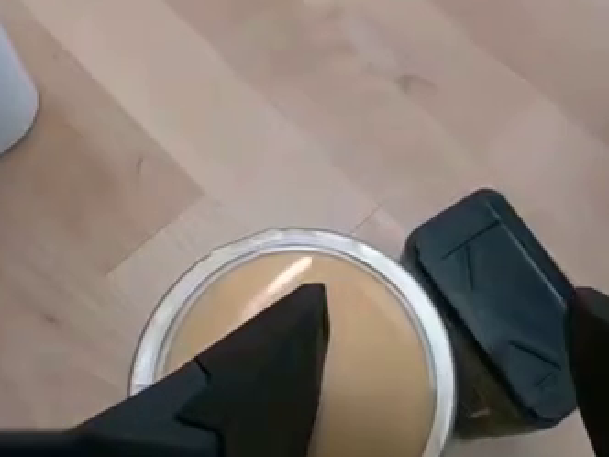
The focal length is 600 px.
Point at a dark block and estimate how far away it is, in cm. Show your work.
Pixel: (496, 305)
Edge pixels: (463, 198), (535, 430)
Apparent size = √((535 - 463)² + (430 - 198)²) = 243 px
Physical size ≈ 5.9 cm
Depth = focal length × physical size / apparent size = 600 × 5.9 / 243 = 14.6 cm
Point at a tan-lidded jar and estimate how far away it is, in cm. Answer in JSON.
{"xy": [376, 375], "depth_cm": 10.4}
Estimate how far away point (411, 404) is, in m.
0.102
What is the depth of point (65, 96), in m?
0.245
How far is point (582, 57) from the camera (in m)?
0.282
